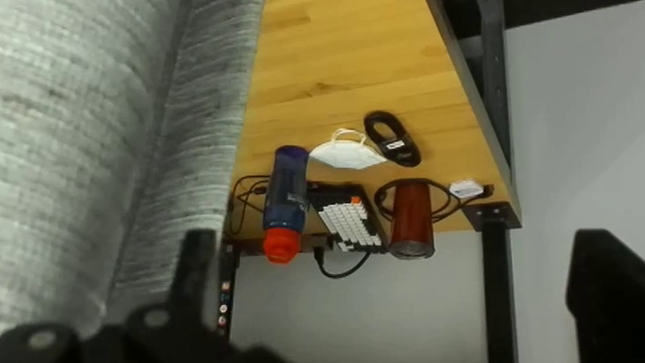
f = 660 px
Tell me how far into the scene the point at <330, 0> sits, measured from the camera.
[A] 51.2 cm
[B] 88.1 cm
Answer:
[B]
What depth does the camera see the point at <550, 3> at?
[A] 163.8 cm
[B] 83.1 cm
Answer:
[A]
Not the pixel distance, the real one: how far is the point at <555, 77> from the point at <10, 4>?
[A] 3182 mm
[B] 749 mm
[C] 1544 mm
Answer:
[C]
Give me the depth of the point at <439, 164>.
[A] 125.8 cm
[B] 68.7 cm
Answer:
[A]
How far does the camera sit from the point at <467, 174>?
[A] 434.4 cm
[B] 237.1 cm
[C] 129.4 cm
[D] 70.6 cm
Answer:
[C]
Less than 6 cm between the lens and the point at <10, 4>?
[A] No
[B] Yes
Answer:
[A]
